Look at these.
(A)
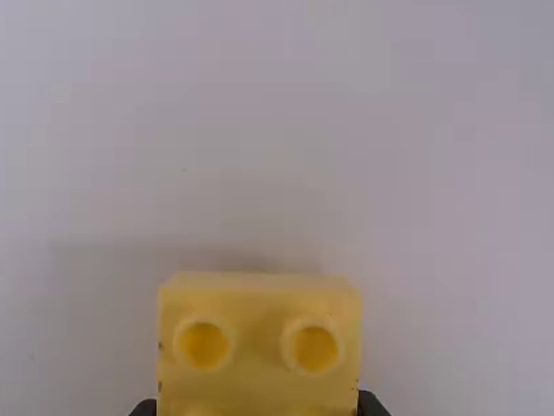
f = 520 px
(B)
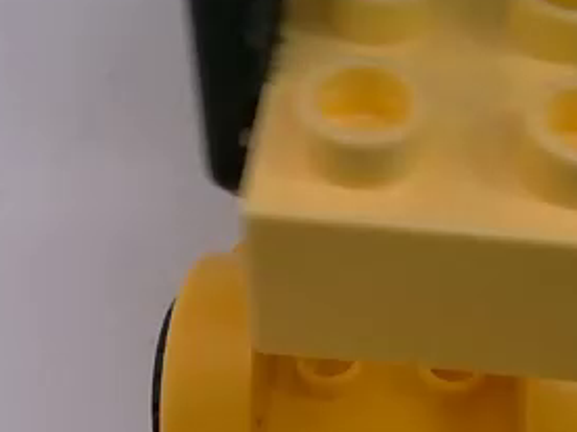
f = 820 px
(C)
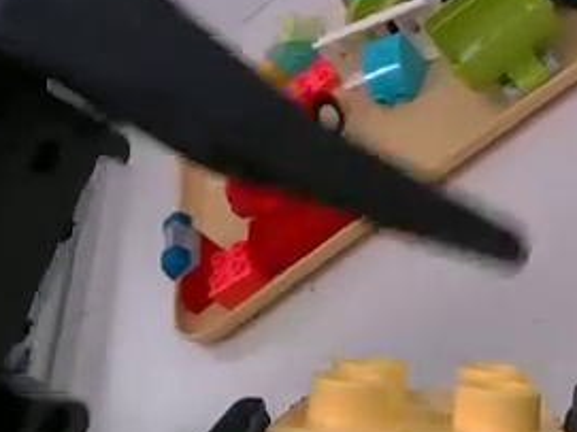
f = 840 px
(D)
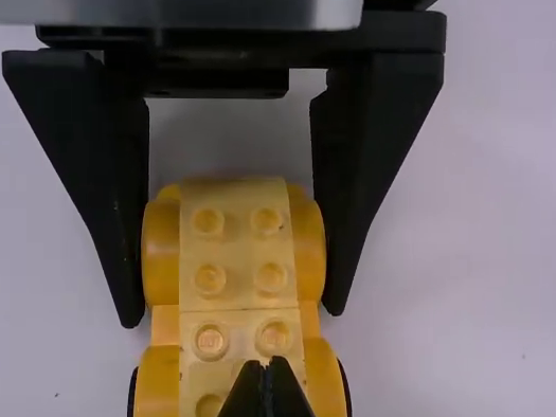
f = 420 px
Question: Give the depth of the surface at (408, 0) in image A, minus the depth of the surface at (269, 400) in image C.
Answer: -33.6 centimetres

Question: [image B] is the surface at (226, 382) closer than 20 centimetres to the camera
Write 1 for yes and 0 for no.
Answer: 1

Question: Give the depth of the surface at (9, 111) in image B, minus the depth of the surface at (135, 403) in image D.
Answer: 8.5 centimetres

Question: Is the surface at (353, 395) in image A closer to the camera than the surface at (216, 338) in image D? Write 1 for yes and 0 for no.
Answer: 1

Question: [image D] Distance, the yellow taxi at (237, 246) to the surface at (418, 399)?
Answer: 8.5 centimetres

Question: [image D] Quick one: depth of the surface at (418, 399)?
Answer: 13.9 centimetres

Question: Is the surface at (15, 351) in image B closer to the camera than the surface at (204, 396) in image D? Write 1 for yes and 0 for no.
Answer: 0

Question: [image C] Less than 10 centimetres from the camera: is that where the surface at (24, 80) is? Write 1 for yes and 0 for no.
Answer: 0

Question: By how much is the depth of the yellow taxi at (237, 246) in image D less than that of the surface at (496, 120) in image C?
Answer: 32.5 centimetres

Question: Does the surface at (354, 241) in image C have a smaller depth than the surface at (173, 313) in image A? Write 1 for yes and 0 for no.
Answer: 0

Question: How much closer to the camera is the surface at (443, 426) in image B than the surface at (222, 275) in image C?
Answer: 40.3 centimetres

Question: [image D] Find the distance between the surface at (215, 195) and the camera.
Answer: 11.7 centimetres

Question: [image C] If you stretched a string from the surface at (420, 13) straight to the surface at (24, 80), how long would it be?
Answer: 41.0 centimetres

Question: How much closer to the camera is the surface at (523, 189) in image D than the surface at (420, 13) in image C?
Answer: 32.8 centimetres

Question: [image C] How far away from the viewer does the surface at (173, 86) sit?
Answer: 11.2 centimetres

